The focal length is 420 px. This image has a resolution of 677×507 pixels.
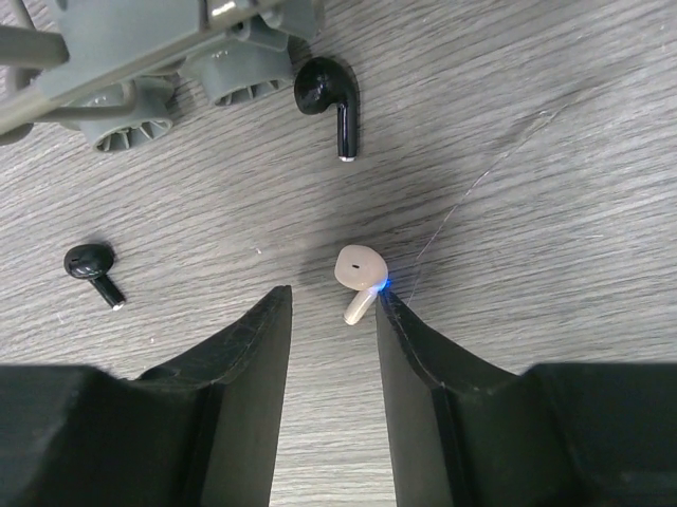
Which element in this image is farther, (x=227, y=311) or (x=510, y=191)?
(x=227, y=311)

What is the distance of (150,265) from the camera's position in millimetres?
176

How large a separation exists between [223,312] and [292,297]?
0.109ft

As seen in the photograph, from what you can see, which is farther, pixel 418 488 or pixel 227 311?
pixel 227 311

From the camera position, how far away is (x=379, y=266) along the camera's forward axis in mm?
143

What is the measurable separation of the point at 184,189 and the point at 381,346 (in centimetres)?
9.5

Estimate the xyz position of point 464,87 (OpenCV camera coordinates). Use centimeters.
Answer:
(3.7, -4.9, 12.1)

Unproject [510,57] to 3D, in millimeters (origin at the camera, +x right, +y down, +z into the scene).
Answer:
(48, -55, 116)

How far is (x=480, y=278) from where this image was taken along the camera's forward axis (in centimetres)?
14.0

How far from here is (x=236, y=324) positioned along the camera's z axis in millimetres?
109

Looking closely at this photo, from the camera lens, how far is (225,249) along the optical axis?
0.164 m

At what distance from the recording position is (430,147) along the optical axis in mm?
130

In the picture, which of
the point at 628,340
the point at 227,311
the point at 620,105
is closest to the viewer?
the point at 620,105

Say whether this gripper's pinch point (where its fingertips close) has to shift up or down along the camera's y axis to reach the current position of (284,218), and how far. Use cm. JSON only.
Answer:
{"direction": "up", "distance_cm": 3.1}

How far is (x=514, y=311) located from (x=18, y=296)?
0.230 m

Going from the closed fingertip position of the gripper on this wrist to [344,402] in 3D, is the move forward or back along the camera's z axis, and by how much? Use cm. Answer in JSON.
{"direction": "forward", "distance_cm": 2.4}

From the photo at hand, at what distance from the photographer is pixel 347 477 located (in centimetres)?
18.7

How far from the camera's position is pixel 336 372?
0.169m

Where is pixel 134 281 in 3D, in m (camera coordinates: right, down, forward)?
(-0.091, 0.013, 0.182)

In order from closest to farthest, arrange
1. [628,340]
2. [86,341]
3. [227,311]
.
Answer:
1. [628,340]
2. [227,311]
3. [86,341]

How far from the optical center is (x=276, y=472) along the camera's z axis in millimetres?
199

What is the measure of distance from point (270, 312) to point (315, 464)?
10.7 cm

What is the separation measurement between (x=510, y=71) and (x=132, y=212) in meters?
0.148

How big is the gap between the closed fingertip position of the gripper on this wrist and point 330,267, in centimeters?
1.3

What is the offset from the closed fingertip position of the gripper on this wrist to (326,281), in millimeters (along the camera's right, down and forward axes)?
(-2, -7, 7)

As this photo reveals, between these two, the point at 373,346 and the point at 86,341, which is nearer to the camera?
the point at 373,346

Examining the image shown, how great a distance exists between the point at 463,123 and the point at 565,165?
32 mm
